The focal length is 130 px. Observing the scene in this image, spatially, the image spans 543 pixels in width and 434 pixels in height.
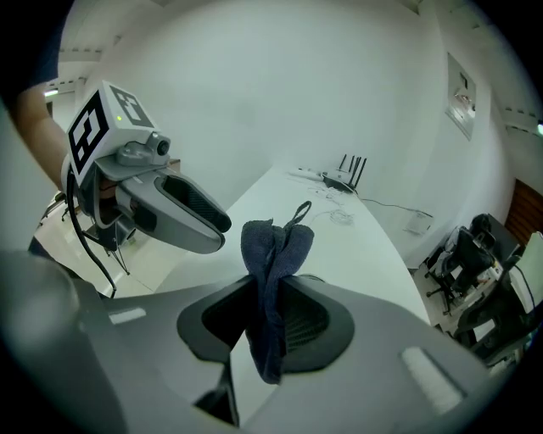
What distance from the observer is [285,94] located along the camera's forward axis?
0.674m

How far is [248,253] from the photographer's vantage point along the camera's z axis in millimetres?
113

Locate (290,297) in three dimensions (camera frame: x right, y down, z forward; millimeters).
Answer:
(16, 64, 85)

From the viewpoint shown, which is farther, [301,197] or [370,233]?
[301,197]

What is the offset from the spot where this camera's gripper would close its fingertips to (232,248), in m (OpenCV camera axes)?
(-0.077, 0.030, 0.175)

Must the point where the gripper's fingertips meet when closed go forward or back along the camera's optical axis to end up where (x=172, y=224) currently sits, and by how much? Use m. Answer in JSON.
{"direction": "back", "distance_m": 0.022}

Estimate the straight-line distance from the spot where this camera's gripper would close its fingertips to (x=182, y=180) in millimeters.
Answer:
140

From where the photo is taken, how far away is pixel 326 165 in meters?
0.887

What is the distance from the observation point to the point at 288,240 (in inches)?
4.50

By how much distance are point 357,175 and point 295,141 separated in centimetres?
47.8

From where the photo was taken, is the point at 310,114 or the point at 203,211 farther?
the point at 310,114

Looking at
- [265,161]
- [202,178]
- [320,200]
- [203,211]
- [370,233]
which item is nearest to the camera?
[203,211]

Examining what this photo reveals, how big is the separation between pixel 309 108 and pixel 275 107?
0.756 ft

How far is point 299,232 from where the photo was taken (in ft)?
0.376

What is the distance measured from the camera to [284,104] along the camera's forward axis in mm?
713

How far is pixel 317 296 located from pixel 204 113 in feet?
4.136

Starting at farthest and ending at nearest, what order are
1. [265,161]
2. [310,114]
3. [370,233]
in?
[265,161] > [310,114] > [370,233]

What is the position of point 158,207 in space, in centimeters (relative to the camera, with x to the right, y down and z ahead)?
(-8.3, -0.4, 7.8)

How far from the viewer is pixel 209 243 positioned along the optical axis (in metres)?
0.104

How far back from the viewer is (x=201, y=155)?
1005 millimetres

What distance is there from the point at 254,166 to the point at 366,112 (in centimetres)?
91.8

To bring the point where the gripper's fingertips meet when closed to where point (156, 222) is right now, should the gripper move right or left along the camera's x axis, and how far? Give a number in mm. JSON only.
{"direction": "left", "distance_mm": 79}

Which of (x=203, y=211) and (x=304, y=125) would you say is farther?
(x=304, y=125)

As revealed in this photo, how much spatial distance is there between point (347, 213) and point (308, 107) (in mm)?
740

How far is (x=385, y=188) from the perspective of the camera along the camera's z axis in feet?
2.551

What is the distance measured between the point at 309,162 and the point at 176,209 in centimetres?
96.6

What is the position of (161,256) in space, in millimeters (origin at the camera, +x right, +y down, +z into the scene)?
(-1162, 474, 1101)
